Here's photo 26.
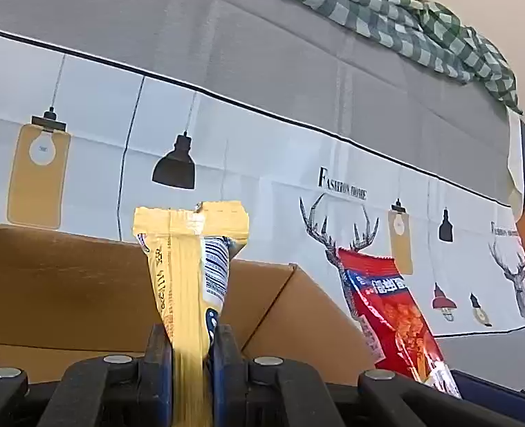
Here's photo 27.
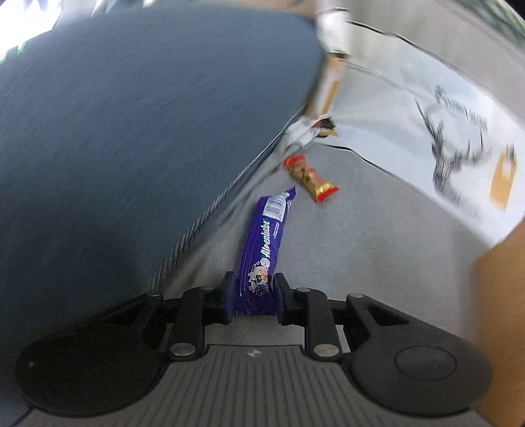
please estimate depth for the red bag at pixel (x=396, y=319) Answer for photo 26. 228 mm
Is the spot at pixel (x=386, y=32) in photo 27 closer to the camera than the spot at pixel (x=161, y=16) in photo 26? yes
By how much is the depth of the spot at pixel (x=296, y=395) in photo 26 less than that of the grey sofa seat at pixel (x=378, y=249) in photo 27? 134 mm
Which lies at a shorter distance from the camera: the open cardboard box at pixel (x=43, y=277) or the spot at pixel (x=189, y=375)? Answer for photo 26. the spot at pixel (x=189, y=375)
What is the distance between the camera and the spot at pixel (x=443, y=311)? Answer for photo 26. 872 mm
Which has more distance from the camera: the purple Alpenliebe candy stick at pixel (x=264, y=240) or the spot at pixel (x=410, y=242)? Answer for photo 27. the spot at pixel (x=410, y=242)
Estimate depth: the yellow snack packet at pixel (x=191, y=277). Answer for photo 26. 136 mm
